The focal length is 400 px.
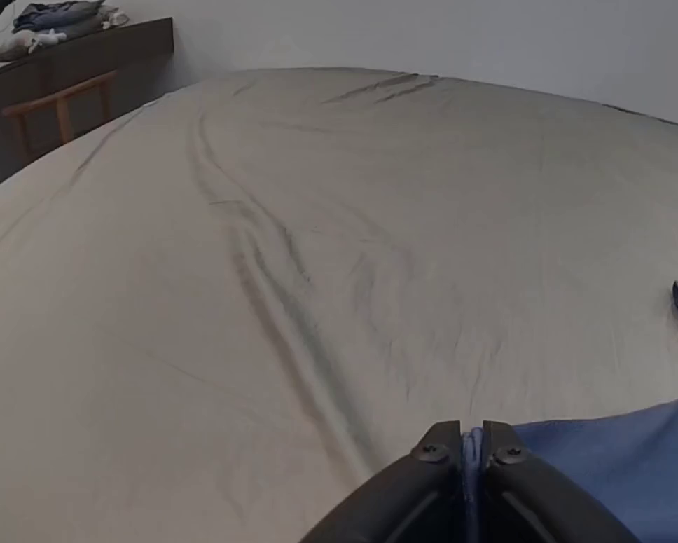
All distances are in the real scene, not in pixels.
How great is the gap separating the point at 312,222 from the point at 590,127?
27.94 inches

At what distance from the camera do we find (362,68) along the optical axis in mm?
1177

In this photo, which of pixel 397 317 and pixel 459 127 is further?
pixel 459 127

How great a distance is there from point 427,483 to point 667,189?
2.163ft

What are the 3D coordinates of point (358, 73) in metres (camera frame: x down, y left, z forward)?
(-0.595, -0.029, 1.123)

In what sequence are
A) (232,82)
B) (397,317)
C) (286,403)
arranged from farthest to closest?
(232,82), (397,317), (286,403)

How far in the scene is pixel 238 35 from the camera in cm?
124.5

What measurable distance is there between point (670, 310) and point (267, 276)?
1.226ft

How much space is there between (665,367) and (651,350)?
0.020 metres

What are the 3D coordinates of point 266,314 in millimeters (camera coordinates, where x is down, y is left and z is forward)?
(34, 59, 323)

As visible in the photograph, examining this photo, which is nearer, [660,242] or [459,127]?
[660,242]

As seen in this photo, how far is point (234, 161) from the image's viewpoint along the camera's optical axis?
23.40 inches

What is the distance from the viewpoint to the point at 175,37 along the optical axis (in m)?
1.321

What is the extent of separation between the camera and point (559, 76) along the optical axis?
97.3 centimetres

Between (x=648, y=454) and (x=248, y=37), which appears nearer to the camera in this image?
(x=648, y=454)

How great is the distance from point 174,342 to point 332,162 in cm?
35.3

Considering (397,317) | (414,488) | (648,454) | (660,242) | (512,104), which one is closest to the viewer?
(414,488)

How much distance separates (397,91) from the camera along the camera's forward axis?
0.937 meters

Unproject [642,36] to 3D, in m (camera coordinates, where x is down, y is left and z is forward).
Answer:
(-0.719, -0.842, 0.794)

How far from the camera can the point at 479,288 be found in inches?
12.88

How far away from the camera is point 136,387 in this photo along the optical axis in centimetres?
27.3

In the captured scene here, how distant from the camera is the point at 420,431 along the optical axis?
22.7 centimetres

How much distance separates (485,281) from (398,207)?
0.154m
